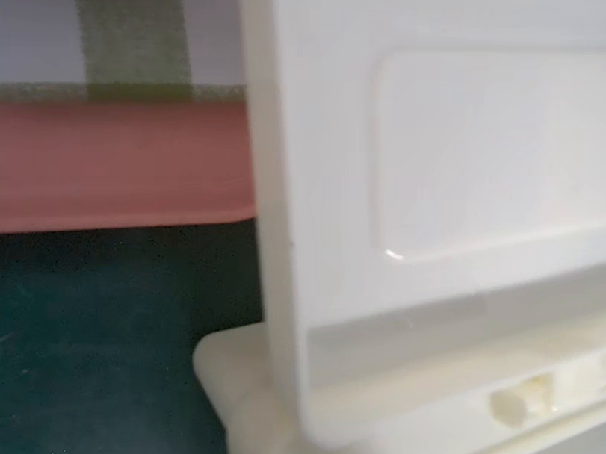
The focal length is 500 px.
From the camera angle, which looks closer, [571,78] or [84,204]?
[571,78]

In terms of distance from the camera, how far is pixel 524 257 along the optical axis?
9.3cm

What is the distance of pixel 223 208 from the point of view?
0.445ft

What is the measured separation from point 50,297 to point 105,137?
0.135 feet

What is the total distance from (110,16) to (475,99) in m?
0.087

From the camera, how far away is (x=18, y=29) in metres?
0.117

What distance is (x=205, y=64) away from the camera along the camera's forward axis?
12.9 cm

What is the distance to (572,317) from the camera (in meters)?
0.094

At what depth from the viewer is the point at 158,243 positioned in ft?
0.456

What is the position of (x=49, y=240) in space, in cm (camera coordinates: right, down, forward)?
(-6.4, 0.4, 12.9)

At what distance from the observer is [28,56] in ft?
0.386

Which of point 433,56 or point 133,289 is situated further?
point 133,289

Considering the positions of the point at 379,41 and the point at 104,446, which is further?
the point at 104,446

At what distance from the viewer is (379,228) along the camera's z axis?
0.280ft

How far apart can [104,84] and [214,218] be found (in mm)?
39

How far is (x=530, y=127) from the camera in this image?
0.090 meters

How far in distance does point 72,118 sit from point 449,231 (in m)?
0.092

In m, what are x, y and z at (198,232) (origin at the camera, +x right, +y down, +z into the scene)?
(-0.029, 0.002, 0.142)

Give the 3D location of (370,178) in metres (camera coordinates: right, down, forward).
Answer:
(0.011, -0.007, 0.084)

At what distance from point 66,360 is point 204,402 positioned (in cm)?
4.0
